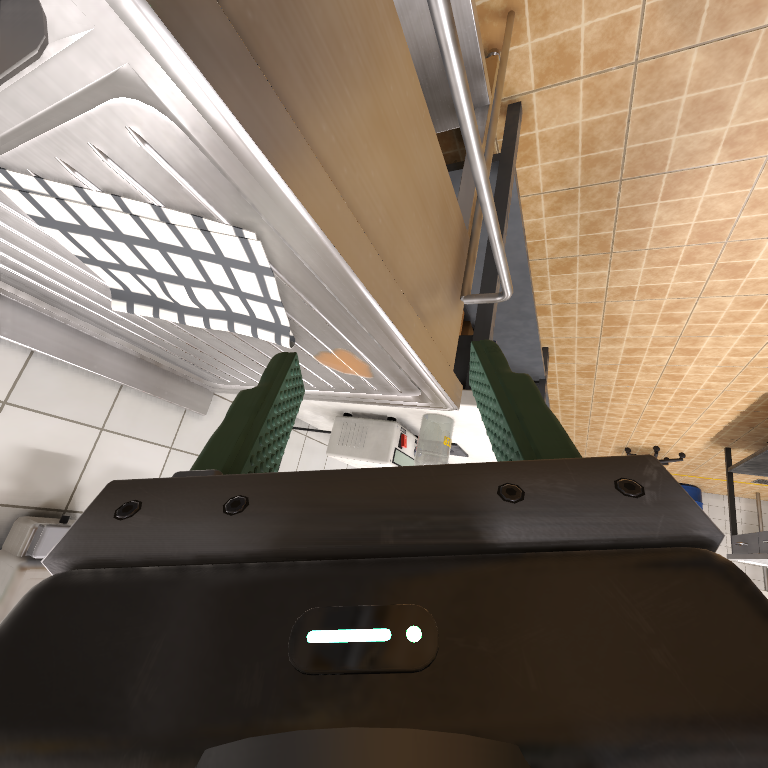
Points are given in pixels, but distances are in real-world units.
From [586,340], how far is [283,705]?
2.319 m

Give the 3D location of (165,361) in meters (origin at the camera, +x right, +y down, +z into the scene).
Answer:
(-0.441, -0.045, 0.780)

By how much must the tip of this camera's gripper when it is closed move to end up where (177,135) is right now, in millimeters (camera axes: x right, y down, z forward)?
(-133, -152, 84)

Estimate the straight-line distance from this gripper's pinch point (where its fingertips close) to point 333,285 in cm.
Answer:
22.5

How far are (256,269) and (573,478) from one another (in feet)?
1.180

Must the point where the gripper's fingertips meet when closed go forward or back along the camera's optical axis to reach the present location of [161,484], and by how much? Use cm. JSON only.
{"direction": "back", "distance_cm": 8.6}

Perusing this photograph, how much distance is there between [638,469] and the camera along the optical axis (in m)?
0.072

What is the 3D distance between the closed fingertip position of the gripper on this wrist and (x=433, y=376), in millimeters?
382

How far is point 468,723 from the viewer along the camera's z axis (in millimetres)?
42

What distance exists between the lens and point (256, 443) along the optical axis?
111mm

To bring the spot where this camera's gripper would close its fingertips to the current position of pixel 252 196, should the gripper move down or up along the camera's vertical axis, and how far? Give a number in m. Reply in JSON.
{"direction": "up", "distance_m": 0.127}

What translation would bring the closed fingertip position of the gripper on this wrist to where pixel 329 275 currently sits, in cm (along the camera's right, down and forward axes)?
(-5.0, -9.1, 18.7)

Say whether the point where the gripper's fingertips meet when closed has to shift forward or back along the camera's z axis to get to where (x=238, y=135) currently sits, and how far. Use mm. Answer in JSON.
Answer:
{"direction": "forward", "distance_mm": 65}

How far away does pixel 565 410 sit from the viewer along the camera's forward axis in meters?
3.134

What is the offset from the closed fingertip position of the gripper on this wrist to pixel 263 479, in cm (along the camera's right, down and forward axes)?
(-2.4, 2.6, -8.7)

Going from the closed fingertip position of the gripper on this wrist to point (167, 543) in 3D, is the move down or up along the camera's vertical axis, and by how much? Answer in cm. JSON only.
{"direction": "down", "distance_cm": 3.4}

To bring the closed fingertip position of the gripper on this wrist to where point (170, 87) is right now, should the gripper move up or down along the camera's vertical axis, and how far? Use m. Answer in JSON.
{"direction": "up", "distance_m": 0.154}

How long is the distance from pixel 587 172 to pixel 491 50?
0.464 m

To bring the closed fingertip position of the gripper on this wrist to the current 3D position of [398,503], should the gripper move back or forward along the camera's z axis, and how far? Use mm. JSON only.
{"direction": "back", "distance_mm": 94}

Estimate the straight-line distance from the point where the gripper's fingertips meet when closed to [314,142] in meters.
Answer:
0.227
